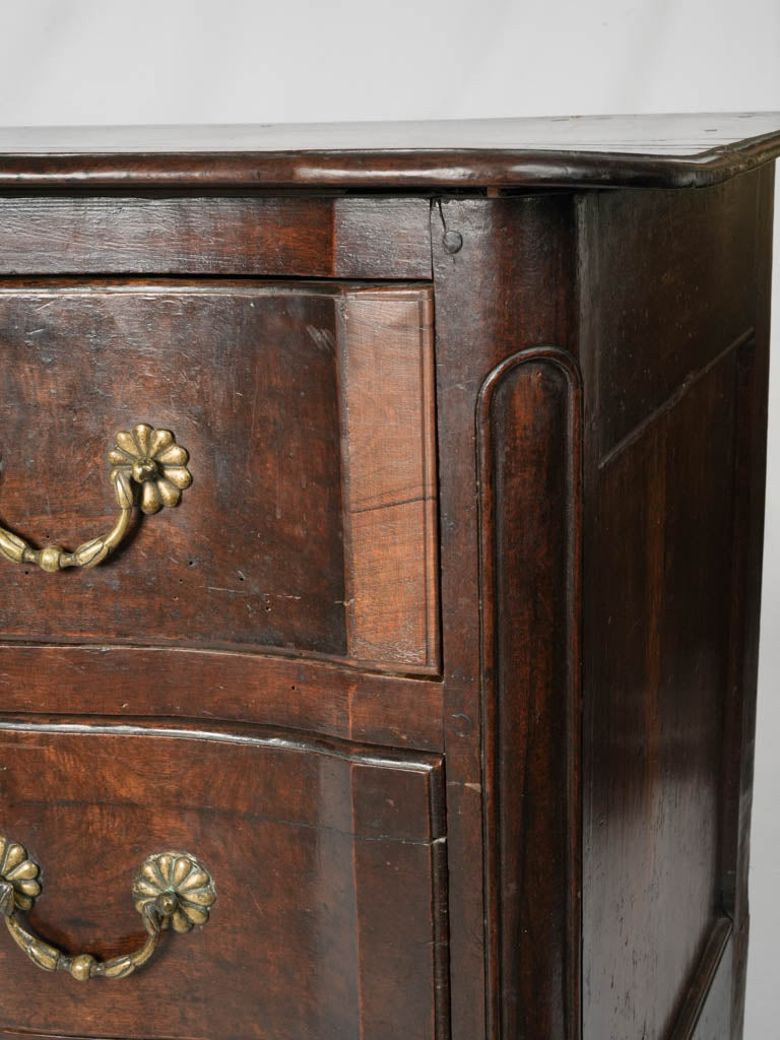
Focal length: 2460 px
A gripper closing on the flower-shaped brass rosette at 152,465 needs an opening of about 4.4 centimeters.
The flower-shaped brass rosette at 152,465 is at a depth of 119.5 centimeters.
